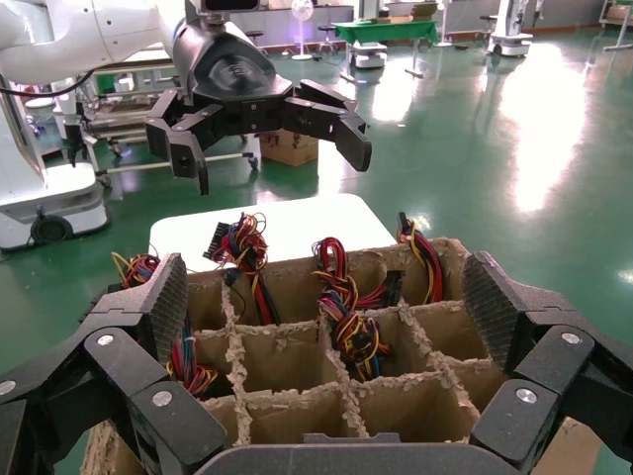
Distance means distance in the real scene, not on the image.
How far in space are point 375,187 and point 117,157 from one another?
6.828ft

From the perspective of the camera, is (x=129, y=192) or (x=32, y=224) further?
(x=129, y=192)

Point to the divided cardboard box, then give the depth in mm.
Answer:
[387, 391], 381 mm

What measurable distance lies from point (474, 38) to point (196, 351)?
27.382ft

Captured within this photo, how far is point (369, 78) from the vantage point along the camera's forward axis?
537.2cm

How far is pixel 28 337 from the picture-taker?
1.771 m

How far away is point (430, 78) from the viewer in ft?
17.582

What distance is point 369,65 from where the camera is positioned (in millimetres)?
5929

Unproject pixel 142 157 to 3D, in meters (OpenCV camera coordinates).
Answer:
(-1.393, -0.638, 3.392)

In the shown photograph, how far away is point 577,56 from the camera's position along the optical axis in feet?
20.311

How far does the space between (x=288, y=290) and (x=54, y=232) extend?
2.290m

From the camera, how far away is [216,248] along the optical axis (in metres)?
0.504

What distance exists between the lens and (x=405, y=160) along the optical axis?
3.280m

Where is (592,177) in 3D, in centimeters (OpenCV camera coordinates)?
(186.5, -40.4, 299.6)

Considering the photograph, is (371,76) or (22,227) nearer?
(22,227)

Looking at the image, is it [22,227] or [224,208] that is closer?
[22,227]

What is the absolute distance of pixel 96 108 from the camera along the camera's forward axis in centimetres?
308.7

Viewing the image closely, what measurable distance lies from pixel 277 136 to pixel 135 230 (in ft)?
4.056
